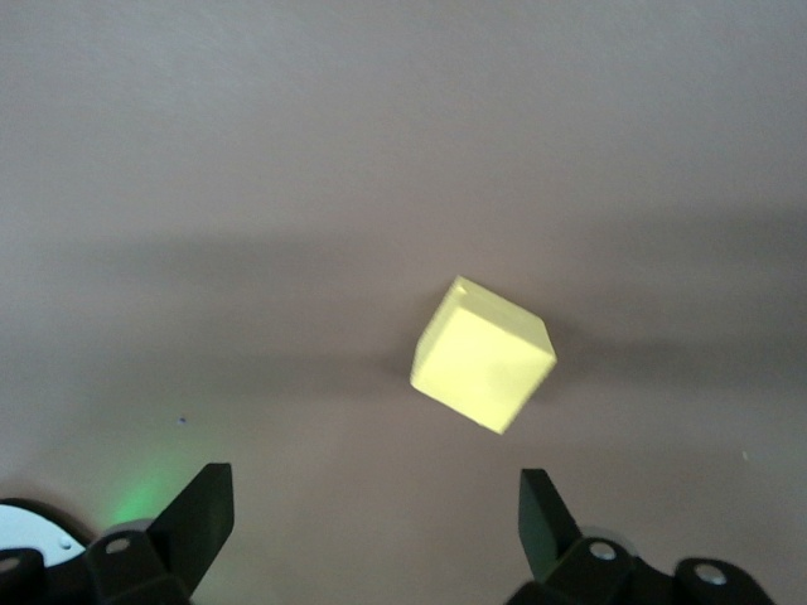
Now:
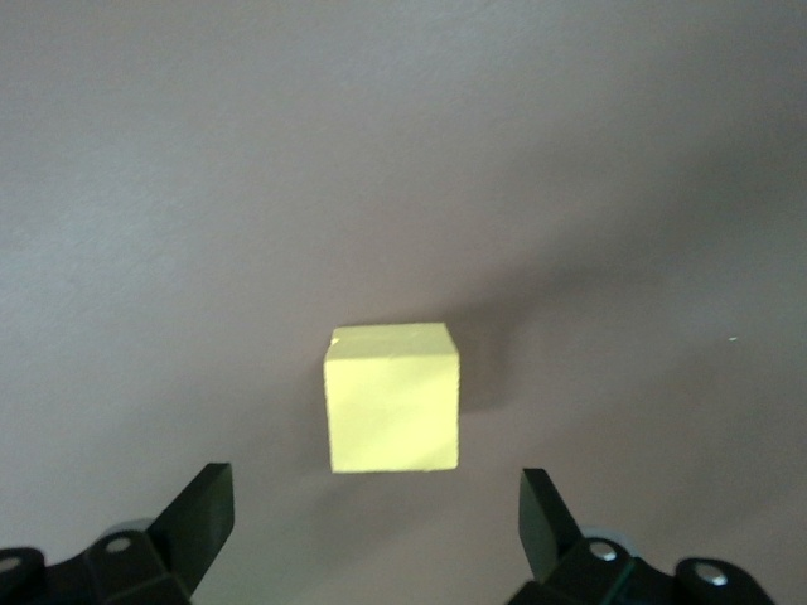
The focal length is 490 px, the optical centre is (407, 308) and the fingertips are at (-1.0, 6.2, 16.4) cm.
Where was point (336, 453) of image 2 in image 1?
[422, 373]
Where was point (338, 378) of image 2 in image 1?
[460, 324]
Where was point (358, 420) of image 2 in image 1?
[453, 361]
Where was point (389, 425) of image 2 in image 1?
[473, 377]
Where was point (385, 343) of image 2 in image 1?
[501, 314]
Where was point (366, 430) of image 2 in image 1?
[454, 370]
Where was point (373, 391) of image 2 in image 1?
[478, 347]
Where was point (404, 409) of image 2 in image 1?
[492, 372]
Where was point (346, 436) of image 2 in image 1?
[435, 366]
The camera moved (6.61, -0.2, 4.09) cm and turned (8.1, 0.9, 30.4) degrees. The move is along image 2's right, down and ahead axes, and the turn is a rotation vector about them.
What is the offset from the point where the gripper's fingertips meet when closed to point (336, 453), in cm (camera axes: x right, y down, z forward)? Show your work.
Match in image 1: (422, 373)
Lens distortion: small
With the camera's turn undone = (422, 373) rotated by (-8.1, -0.9, -30.4) degrees = (465, 427)
Shift in x = 465 - 336 = 129 px
Pixels from centre = 465 - 407 = 58 px
Depth = (focal length * move right - pixels from centre * move ahead) / shift = (490 * 6.61 - 58 * 4.09) / 129 = (3238.9 - 237.22) / 129 = 3001.68 / 129 = 23.3 cm
Right of the camera = (x - centre x) * depth / focal length = (336 - 407) * 23.3 / 490 = -3.4 cm
Down from the camera = (y - centre y) * depth / focal length = (453 - 308) * 23.3 / 490 = 6.9 cm
Offset = (right, down, depth) - fingertips = (-3.4, 6.9, 23.3) - (-1.0, 6.2, 16.4) = (-2.4, 0.7, 6.9) cm
Between the fingers? no
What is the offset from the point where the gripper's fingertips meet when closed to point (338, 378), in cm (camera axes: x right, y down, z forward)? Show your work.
Match in image 1: (460, 324)
Lens distortion: small
With the camera's turn undone = (460, 324) rotated by (-8.1, -0.9, -30.4) degrees = (472, 363)
Shift in x = 472 - 338 = 134 px
Pixels from centre = 472 - 407 = 65 px
Depth = (focal length * move right - pixels from centre * move ahead) / shift = (490 * 6.61 - 65 * 4.09) / 134 = (3238.9 - 265.85) / 134 = 2973.05 / 134 = 22.2 cm
Right of the camera = (x - centre x) * depth / focal length = (338 - 407) * 22.2 / 490 = -3.1 cm
Down from the camera = (y - centre y) * depth / focal length = (378 - 308) * 22.2 / 490 = 3.2 cm
Offset = (right, down, depth) - fingertips = (-3.1, 3.2, 22.2) - (-1.0, 6.2, 16.4) = (-2.1, -3.0, 5.8) cm
Between the fingers? no
